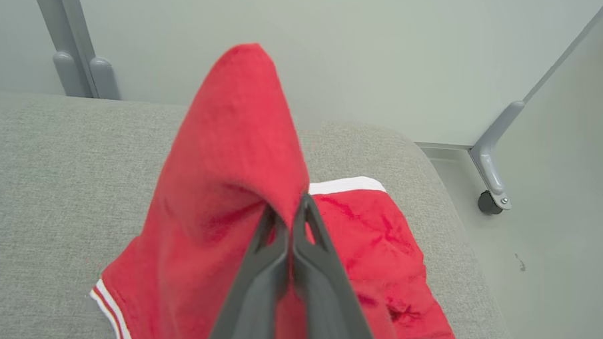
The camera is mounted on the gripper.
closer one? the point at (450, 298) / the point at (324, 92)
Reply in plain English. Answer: Between the point at (450, 298) and the point at (324, 92), the lens is nearest to the point at (450, 298).
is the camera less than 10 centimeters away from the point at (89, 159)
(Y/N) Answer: N
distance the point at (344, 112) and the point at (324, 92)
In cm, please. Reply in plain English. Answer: The distance separating the point at (344, 112) and the point at (324, 92) is roughly 7.5 centimeters.
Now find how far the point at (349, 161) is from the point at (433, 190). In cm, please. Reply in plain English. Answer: The 3D distance between the point at (433, 190) and the point at (349, 161) comes to 10.2 centimeters.
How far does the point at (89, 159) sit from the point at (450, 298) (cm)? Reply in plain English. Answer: The point at (450, 298) and the point at (89, 159) are 35.6 centimeters apart.
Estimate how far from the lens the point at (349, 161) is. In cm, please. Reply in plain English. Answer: The depth of the point at (349, 161) is 38.7 centimeters.
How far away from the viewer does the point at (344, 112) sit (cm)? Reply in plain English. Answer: In this image, the depth of the point at (344, 112) is roughly 78.6 centimeters.
